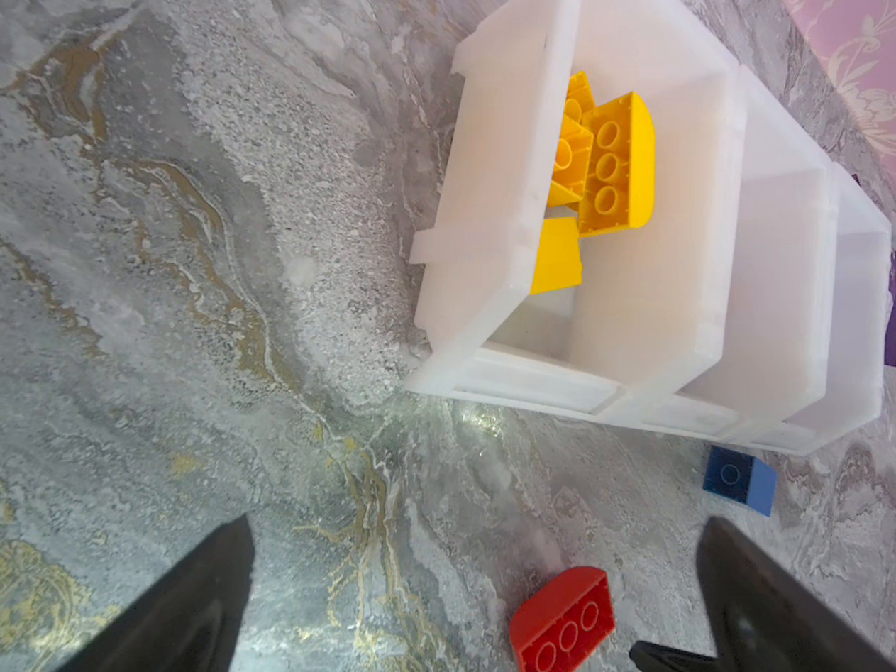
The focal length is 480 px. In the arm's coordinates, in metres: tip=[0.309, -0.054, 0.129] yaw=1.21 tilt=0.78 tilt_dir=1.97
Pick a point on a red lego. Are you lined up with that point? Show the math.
Red lego: pixel (562, 624)
Going straight down, the gripper lands at: (297, 420)
Gap right in the picture ~ 0.126 m
Gap up in the picture ~ -0.110 m
Picture right, in the arm's axes = (cos(yaw), sin(yaw)) = (cos(1.21), sin(1.21)) = (0.353, 0.936)
Picture up, in the arm's axes = (-sin(yaw), cos(yaw)) = (-0.936, 0.353)
Move = gap right * picture right + gap up * picture up = 0.126 * (0.353, 0.936) + (-0.110) * (-0.936, 0.353) = (0.147, 0.079) m
Goal = tip + move = (0.309, -0.054) + (0.147, 0.079) = (0.456, 0.025) m
Length of the move = sqrt(0.147**2 + 0.079**2) = 0.167 m
Lined up (within 0.02 m)? 0.167 >= 0.02, so no
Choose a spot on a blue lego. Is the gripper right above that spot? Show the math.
Blue lego: pixel (743, 479)
Going straight down, the gripper lands at: (297, 420)
Gap right in the picture ~ 0.302 m
Gap up in the picture ~ -0.078 m
Picture right, in the arm's axes = (cos(yaw), sin(yaw)) = (cos(1.21), sin(1.21)) = (0.353, 0.936)
Picture up, in the arm's axes = (-sin(yaw), cos(yaw)) = (-0.936, 0.353)
Move = gap right * picture right + gap up * picture up = 0.302 * (0.353, 0.936) + (-0.078) * (-0.936, 0.353) = (0.180, 0.255) m
Goal = tip + move = (0.309, -0.054) + (0.180, 0.255) = (0.489, 0.201) m
Length of the move = sqrt(0.180**2 + 0.255**2) = 0.312 m
Lined up (within 0.02 m)? 0.312 >= 0.02, so no
